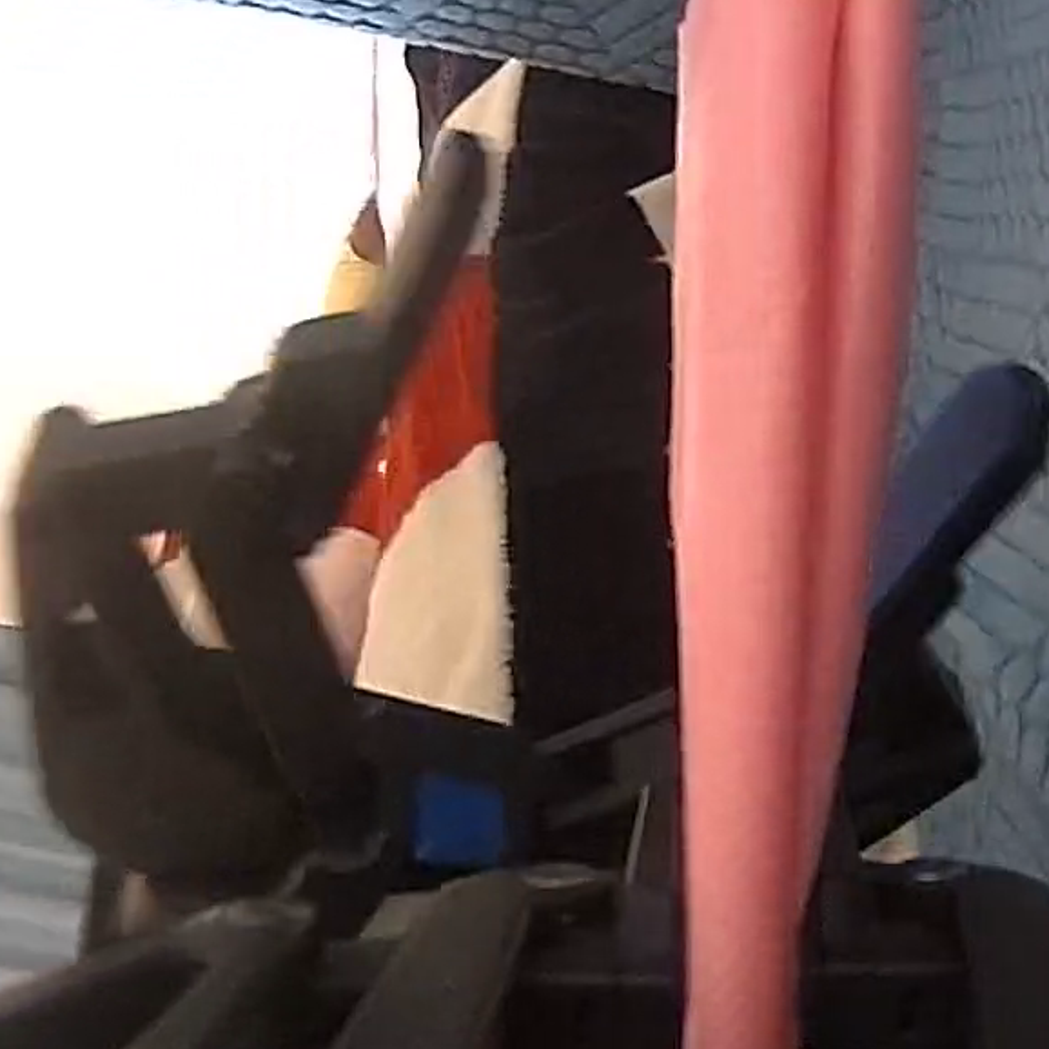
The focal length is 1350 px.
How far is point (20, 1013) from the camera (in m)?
0.07
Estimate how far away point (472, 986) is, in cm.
8.0
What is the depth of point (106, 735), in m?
0.19
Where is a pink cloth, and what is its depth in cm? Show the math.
Location: (797, 28)
Endpoints: (673, 422), (891, 431)
Size in pixels = √((891 − 673)² + (431 − 422)²) = 218 px
Real size ≈ 1.6 cm
Depth = focal length × real size / size in pixels = 1350 × 1.6 / 218 = 9.9 cm
